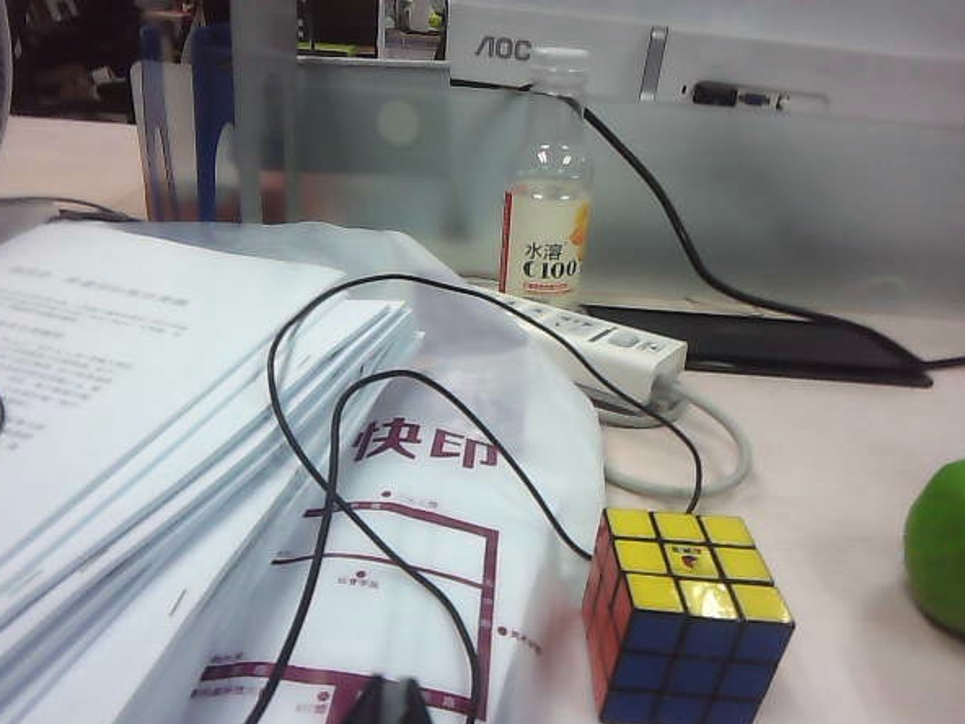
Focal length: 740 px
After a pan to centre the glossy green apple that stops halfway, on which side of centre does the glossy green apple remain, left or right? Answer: Right
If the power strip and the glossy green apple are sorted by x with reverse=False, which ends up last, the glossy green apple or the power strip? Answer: The glossy green apple
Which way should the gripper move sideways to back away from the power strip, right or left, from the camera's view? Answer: Left
